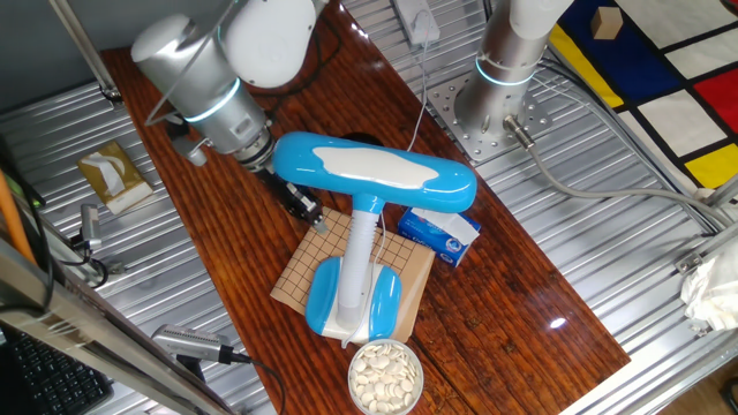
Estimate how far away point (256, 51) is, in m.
0.635
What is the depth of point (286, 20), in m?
0.631
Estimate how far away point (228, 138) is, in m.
0.792
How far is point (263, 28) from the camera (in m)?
0.626
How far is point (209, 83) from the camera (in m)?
0.743
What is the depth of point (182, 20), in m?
0.697
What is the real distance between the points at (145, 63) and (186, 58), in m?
0.055
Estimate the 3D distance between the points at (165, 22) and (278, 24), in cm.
16.9
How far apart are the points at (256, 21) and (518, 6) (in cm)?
48.5
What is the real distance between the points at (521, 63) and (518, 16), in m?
0.122
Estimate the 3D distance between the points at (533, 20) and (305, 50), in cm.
46.5
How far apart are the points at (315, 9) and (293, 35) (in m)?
0.041
